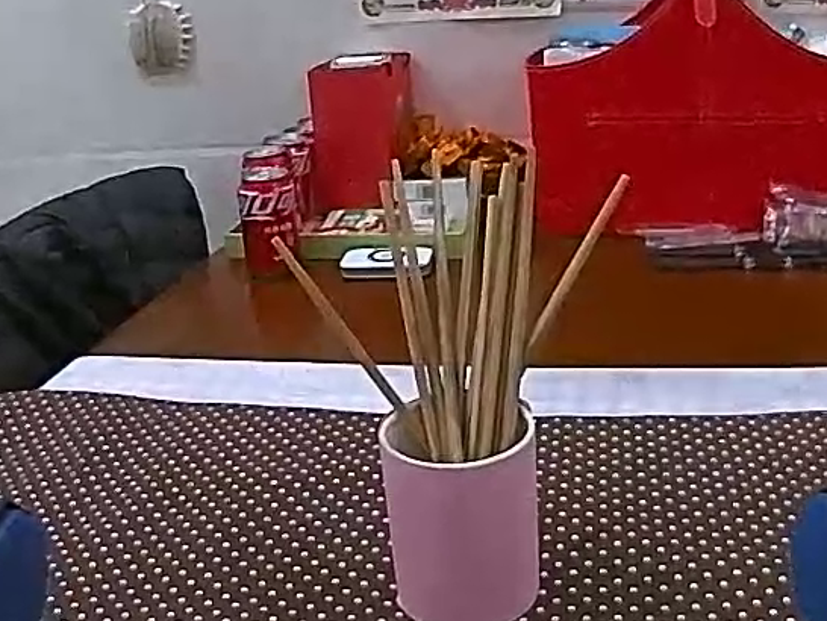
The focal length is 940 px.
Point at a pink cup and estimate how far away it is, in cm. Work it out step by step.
Location: (461, 521)
Endpoints: (389, 524), (538, 518)
Size in pixels = √((538 - 389)² + (524 - 518)²) = 149 px
Physical size ≈ 7.6 cm
Depth = focal length · physical size / size in pixels = 940 · 7.6 / 149 = 47.9 cm
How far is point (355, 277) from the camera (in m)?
1.007
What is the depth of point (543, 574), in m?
0.513
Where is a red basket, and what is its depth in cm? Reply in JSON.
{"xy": [714, 111], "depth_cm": 101.6}
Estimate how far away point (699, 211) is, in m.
1.061
